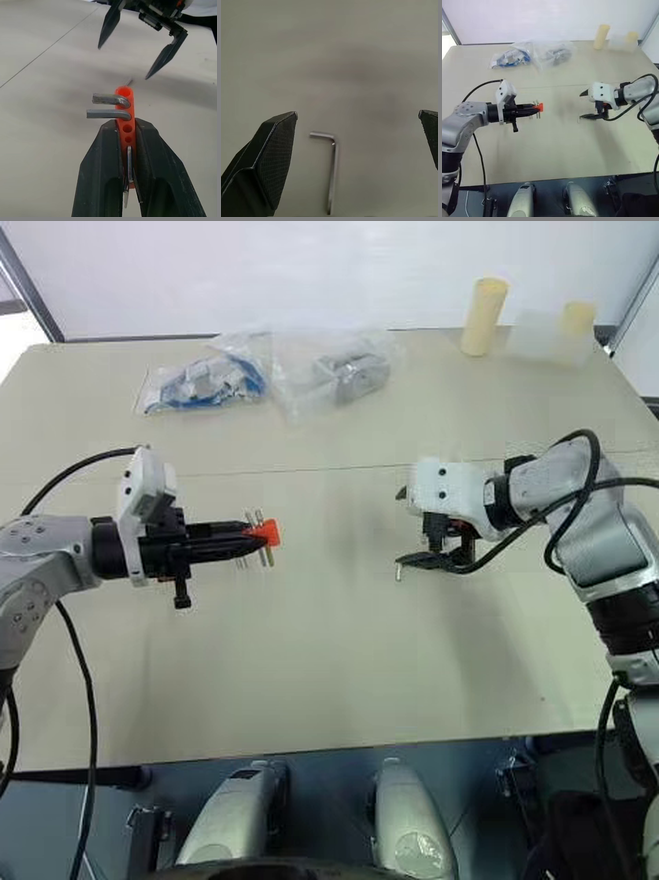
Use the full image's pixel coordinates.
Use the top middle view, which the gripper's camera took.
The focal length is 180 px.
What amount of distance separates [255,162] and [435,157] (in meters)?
0.080

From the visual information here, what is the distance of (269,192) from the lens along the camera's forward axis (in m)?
0.066

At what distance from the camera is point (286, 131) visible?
84 millimetres

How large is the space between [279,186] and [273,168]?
0.010 m

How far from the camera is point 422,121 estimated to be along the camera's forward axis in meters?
0.099

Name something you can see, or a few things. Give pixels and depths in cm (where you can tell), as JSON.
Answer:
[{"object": "worktop", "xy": [340, 54]}, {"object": "loose hex key", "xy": [331, 170], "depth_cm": 15.3}]

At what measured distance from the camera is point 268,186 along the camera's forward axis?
0.066m

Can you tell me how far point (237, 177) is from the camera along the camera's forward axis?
0.183 ft

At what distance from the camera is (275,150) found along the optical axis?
7.1 cm

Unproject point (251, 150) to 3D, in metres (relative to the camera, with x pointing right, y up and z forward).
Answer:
(-0.027, -0.015, 0.063)

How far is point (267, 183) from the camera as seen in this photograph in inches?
2.54

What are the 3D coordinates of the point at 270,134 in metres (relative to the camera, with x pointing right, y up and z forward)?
(-0.022, -0.010, 0.069)

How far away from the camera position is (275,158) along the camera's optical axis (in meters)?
0.072
